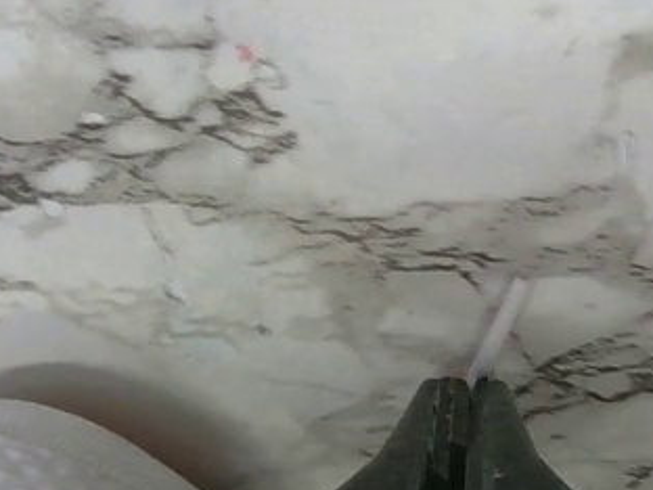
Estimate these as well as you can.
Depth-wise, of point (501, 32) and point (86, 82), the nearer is point (501, 32).
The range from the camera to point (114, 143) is 14.8 centimeters.
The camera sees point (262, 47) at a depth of 13.5 centimeters.
